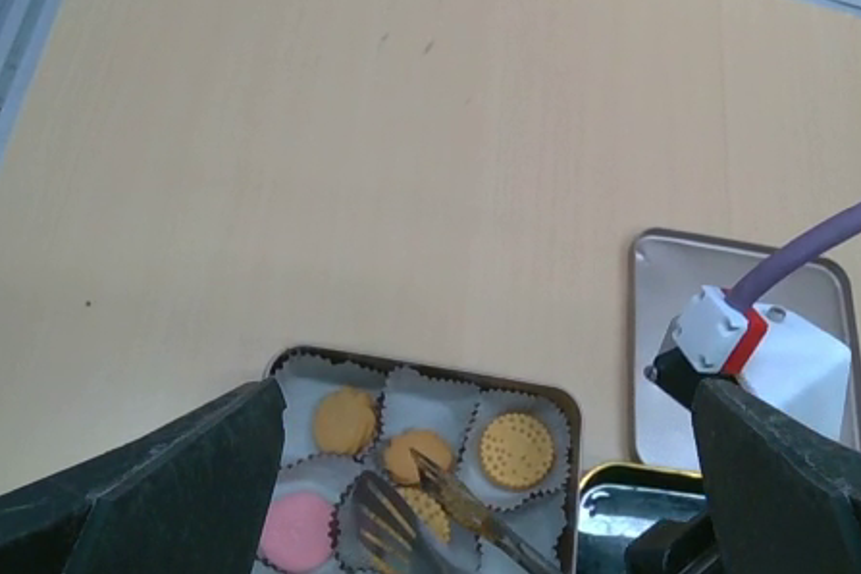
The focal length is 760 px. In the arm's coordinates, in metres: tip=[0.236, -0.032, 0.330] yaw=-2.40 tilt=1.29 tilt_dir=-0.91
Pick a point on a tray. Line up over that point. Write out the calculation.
Tray: at (673, 262)
Spot straight below the gripper: (375, 538)
Offset right in the picture ≈ 0.206 m
Offset up in the picture ≈ 0.201 m
Picture right, in the arm's axes = (cos(yaw), sin(yaw)) = (cos(-2.40), sin(-2.40)) = (-0.737, -0.675)
Picture up, in the arm's axes = (-sin(yaw), cos(yaw)) = (0.675, -0.737)
Move = offset right · picture right + offset up · picture up = 0.206 · (-0.737, -0.675) + 0.201 · (0.675, -0.737) = (-0.016, -0.287) m
Target = tip + move = (0.236, -0.032) + (-0.016, -0.287) = (0.220, -0.319) m
Distance to move = √((-0.016)² + (-0.287)²) = 0.287 m
Lined up already (within 0.02 m)? 0.287 ≥ 0.02, so no
